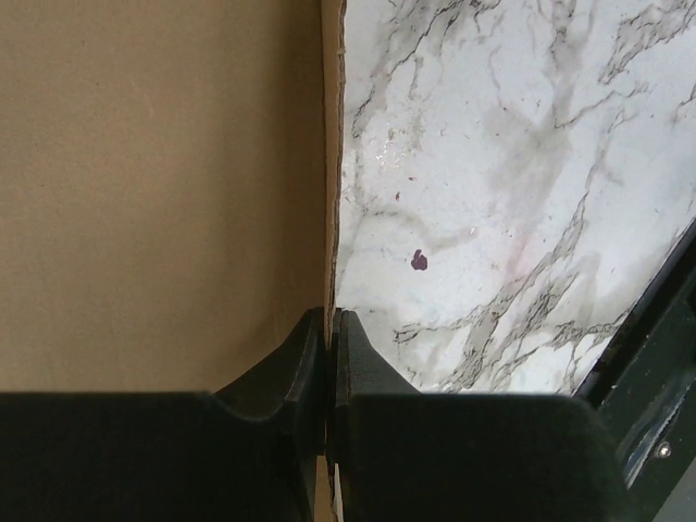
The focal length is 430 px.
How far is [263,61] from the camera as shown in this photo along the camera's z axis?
141mm

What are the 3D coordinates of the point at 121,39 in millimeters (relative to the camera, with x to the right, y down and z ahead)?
(-69, -68, 126)

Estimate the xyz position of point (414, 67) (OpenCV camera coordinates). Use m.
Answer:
(0.024, -0.076, 0.162)

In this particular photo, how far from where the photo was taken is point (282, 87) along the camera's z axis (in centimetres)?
14.5

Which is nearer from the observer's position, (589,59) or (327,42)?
(327,42)

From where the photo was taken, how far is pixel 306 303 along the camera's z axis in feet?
0.553

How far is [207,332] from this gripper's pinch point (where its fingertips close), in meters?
0.047

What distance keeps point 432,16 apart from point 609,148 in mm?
115

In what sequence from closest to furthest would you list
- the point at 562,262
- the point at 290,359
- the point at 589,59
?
the point at 290,359, the point at 589,59, the point at 562,262

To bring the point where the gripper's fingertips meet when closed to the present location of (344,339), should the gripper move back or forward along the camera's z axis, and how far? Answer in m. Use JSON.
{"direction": "back", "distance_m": 0.036}

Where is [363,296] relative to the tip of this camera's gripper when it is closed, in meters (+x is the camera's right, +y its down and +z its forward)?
(0.012, -0.006, 0.029)

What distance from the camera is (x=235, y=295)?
0.515 ft

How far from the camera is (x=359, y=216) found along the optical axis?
16.8 centimetres

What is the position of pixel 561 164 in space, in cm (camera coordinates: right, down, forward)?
(9.9, -4.8, 20.0)

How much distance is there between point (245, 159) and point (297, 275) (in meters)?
0.047

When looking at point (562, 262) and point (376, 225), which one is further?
point (562, 262)

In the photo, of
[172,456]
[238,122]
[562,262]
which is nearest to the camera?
[172,456]

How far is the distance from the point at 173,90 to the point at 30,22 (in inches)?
1.51

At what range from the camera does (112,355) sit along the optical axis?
146 millimetres

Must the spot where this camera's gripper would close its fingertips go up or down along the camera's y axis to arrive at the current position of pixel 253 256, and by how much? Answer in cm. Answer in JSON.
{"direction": "up", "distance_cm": 2.3}

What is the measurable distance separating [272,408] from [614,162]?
0.720ft

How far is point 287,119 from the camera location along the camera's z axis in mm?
148

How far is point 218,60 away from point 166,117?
0.025m

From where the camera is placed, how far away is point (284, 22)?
141 millimetres

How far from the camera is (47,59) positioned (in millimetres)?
120

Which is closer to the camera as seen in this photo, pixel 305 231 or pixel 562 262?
pixel 305 231
